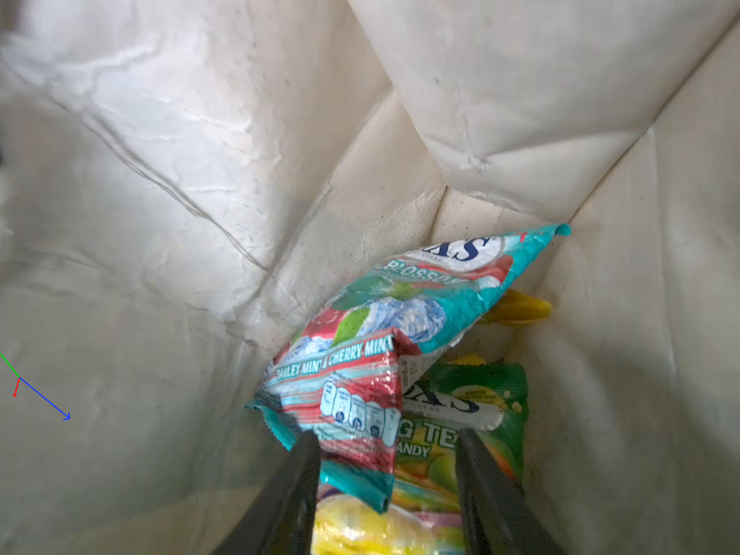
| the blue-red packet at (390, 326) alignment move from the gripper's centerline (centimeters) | 0.3 right, 1.4 up |
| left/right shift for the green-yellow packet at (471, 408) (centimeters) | 4.5 right |
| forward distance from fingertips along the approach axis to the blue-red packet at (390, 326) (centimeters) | 3.8 |
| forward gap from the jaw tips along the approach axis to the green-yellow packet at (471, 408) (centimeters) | 5.3 |
